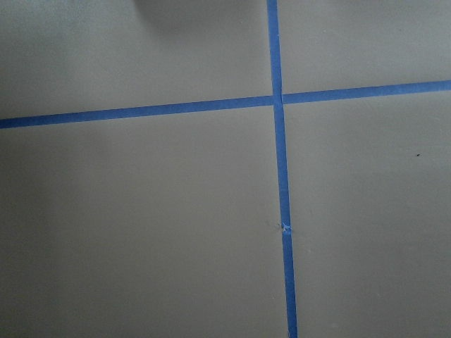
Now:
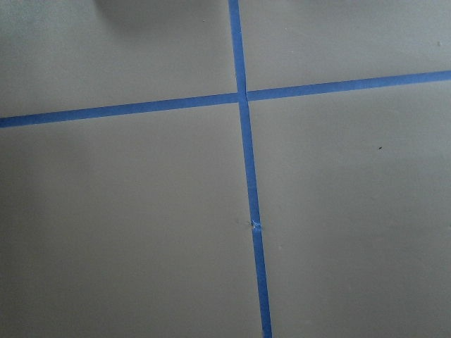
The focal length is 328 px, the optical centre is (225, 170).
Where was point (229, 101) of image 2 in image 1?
[264, 103]
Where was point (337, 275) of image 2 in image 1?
[366, 282]
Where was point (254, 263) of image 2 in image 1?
[283, 265]
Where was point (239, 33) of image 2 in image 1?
[277, 35]
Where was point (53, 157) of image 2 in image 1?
[92, 154]
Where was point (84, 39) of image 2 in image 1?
[124, 40]
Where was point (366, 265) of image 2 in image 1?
[397, 273]
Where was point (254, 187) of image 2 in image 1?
[285, 190]
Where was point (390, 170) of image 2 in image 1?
[427, 178]
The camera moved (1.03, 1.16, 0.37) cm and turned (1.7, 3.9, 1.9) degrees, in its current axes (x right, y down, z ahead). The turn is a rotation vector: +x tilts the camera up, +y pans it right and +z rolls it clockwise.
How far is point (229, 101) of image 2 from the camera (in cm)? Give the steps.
In image 1: (264, 103)
Lens distortion: small
Corrected for the turn = (264, 103) rotated by (-1.7, -3.9, -1.9) degrees = (239, 113)
Parallax in y = 113 - 101 = 12 px
Pixels from centre = 113 - 170 = -57 px
Depth = (focal length * move down - pixels from centre * move ahead) / parallax = (328 * 1.16 - (-57) * 0.37) / 12 = (380.48 - (-21.09)) / 12 = 401.57 / 12 = 33.5 cm
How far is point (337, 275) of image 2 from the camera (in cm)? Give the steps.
In image 1: (366, 282)
Lens distortion: small
Corrected for the turn = (366, 282) rotated by (-1.7, -3.9, -1.9) degrees = (345, 285)
Parallax in y = 285 - 275 = 10 px
Pixels from centre = 285 - 170 = 115 px
Depth = (focal length * move down - pixels from centre * move ahead) / parallax = (328 * 1.16 - 115 * 0.37) / 10 = (380.48 - 42.55) / 10 = 337.93 / 10 = 33.8 cm
